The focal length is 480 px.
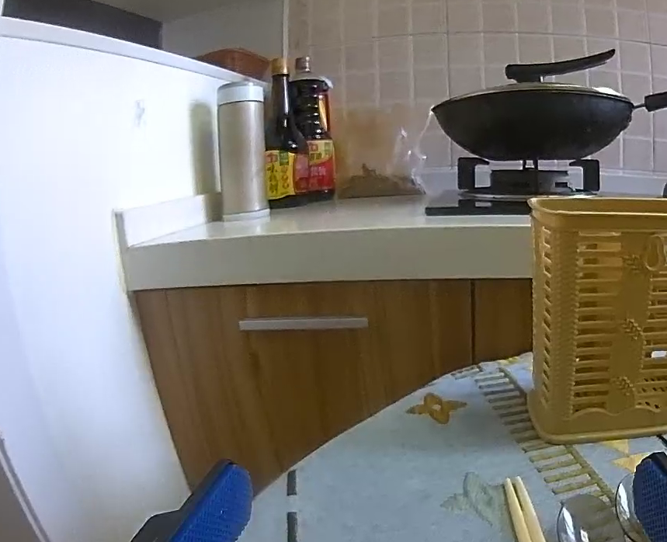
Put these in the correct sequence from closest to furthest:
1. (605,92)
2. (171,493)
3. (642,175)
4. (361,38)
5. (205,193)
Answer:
(605,92) < (171,493) < (205,193) < (642,175) < (361,38)

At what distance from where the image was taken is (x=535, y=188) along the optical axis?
0.636 m

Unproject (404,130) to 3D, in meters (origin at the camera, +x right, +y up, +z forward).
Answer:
(0.140, 0.298, 0.970)

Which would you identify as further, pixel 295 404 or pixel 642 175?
pixel 642 175

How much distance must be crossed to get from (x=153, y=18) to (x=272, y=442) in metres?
1.040

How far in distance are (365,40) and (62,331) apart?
84.7 cm

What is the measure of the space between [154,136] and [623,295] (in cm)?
58.2

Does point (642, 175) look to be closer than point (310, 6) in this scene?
Yes

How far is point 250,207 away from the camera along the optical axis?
69.7 centimetres

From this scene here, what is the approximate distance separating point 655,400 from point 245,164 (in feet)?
1.967

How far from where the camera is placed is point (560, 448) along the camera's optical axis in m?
0.255

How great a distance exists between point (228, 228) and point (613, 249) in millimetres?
459

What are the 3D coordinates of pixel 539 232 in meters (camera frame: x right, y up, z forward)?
(0.118, 0.024, 0.259)

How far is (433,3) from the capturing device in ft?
3.013

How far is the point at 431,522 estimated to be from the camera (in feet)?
0.713

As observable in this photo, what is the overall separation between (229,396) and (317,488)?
1.035 feet

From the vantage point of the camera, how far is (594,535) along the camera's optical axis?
0.180 metres

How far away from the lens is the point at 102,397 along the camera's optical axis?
487 mm

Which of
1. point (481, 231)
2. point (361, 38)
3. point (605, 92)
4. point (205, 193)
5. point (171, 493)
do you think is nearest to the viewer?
point (481, 231)

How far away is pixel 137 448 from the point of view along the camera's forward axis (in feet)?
1.743

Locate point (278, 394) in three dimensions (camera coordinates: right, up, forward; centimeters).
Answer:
(-6.6, -13.9, 53.3)

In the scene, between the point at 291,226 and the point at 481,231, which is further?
the point at 291,226

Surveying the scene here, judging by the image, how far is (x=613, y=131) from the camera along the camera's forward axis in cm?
59.1
